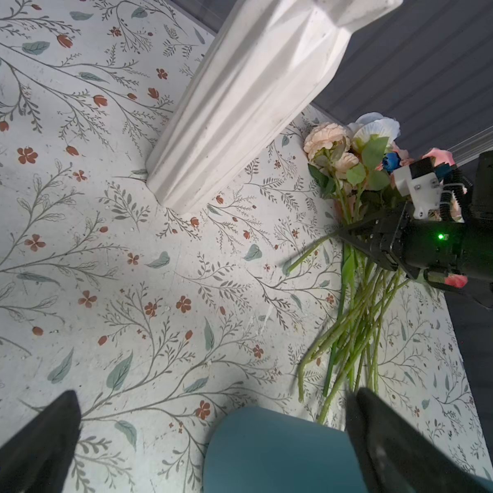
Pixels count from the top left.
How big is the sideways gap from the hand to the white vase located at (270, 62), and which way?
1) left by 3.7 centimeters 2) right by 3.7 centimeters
2

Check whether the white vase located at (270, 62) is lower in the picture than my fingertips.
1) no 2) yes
1

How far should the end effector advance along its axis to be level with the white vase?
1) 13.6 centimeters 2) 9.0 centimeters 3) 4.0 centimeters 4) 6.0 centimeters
1

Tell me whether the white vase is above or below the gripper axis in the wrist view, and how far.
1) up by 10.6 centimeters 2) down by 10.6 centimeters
1

